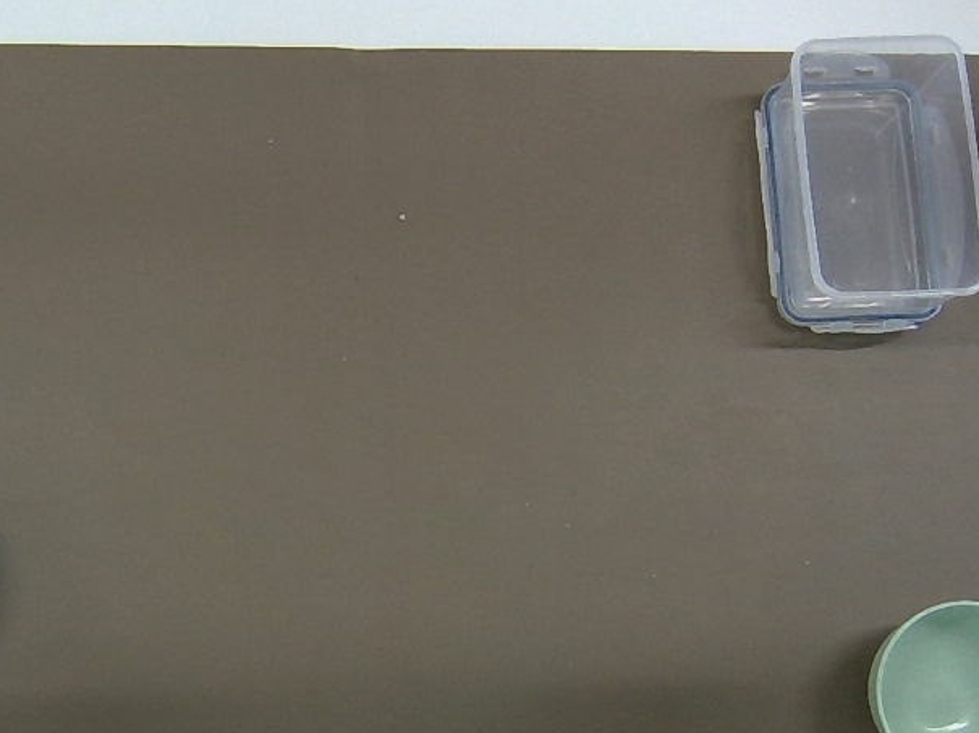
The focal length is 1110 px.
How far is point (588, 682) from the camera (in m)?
0.84
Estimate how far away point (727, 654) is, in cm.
84.8
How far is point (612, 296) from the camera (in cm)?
88.0
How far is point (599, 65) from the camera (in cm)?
89.8
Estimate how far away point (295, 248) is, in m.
0.89
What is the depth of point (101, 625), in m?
0.85
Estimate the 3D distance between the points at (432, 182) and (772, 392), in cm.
31.6
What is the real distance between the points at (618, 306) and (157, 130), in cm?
39.5
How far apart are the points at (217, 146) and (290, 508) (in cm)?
30.0
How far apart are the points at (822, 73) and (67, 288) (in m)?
0.63
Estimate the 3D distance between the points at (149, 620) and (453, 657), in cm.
23.5
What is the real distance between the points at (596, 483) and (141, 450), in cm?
35.5
